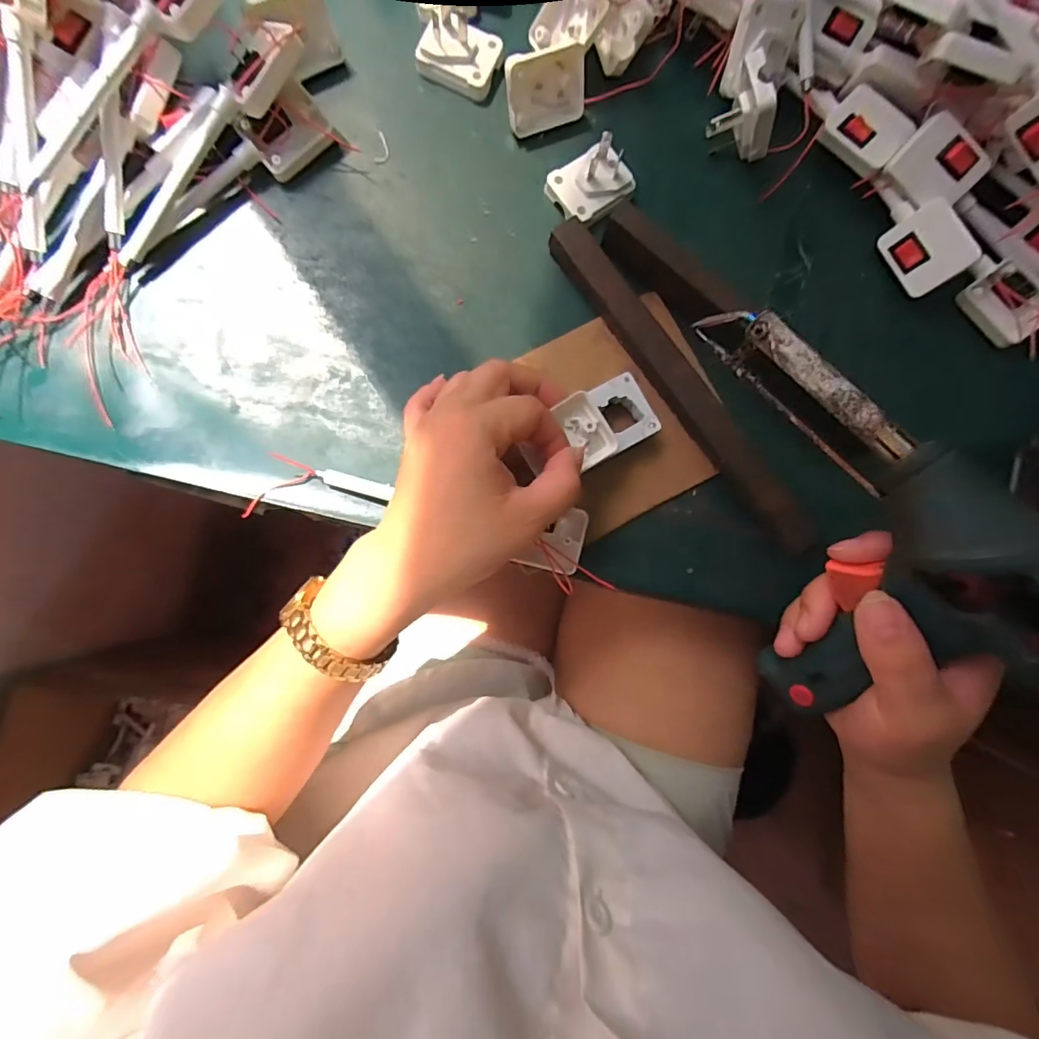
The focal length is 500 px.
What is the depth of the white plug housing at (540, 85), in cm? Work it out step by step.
Opposite edges: (546, 48), (546, 132)
Actual span ≈ 5.0 cm
Apparent span = 132 − 48 = 84 px
Depth = focal length × actual span ÷ apparent span = 500 × 5.0 ÷ 84 = 29.8 cm
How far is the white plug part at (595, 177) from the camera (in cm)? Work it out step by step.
Opposite edges: (553, 204), (623, 151)
Actual span ≈ 5.3 cm
Apparent span = √((623 − 553)² + (204 − 151)²) = 88 px
Depth = focal length × actual span ÷ apparent span = 500 × 5.3 ÷ 88 = 30.1 cm
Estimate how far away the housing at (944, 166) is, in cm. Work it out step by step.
Opposite edges: (904, 198), (969, 134)
Actual span ≈ 5.5 cm
Apparent span = √((969 − 904)² + (198 − 134)²) = 91 px
Depth = focal length × actual span ÷ apparent span = 500 × 5.5 ÷ 91 = 30.2 cm
